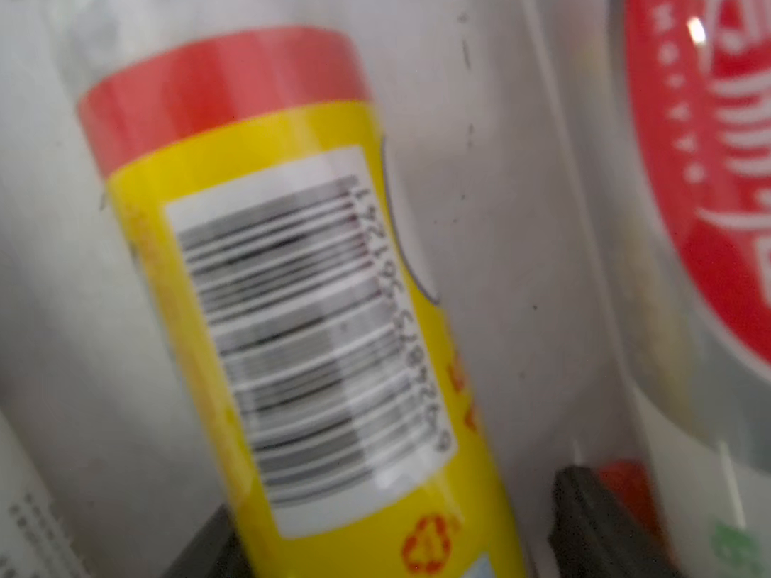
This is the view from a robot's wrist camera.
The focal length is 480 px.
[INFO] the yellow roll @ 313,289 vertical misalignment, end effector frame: 5.4cm up
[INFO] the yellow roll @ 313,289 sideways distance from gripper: 1.3cm to the left
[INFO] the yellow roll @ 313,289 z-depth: 6.0cm
